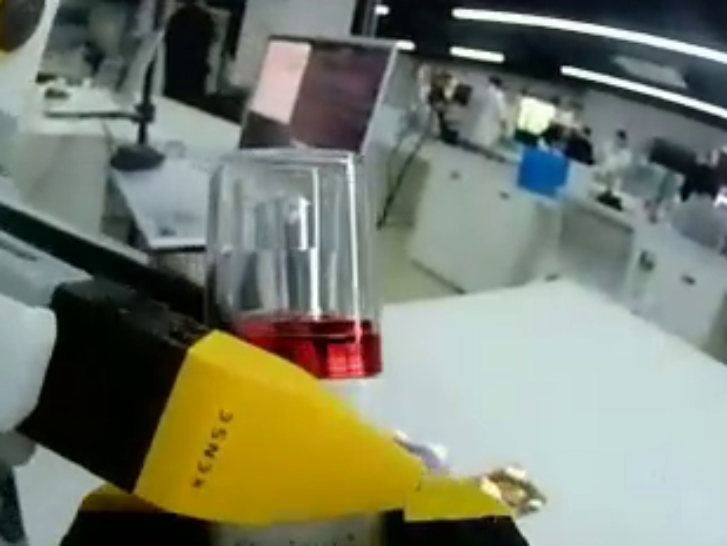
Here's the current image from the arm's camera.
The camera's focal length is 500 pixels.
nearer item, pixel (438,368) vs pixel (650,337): Pixel (438,368)
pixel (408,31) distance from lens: 5.343 meters
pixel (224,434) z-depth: 0.070 meters
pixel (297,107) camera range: 0.719 meters
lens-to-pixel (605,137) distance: 5.365 meters
